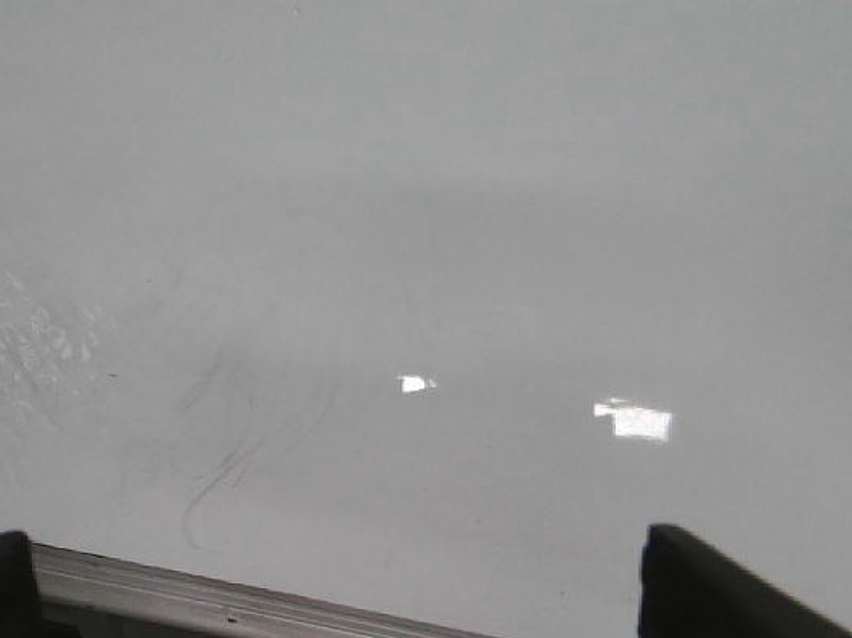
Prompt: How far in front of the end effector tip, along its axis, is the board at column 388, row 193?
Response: about 17.2 centimeters

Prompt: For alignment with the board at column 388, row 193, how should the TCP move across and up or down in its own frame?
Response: right by 1.7 centimeters and up by 3.3 centimeters

